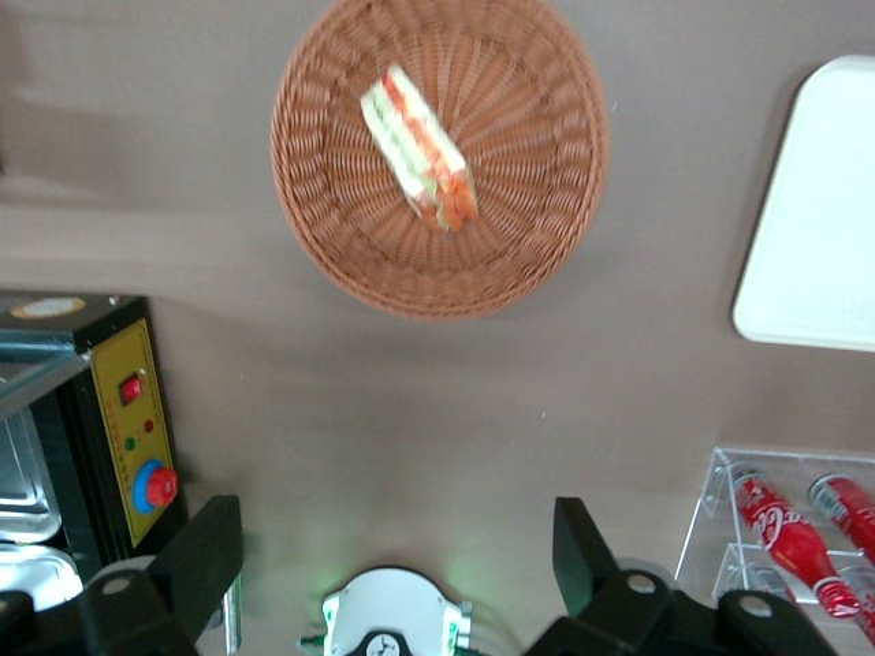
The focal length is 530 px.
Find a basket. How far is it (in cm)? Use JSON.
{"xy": [343, 233], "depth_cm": 52.3}
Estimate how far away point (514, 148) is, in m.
0.50
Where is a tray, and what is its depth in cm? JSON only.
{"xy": [822, 233], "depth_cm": 51.8}
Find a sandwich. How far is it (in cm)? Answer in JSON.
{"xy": [417, 146], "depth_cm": 41.3}
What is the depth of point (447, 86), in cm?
48.0
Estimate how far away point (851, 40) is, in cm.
46.2
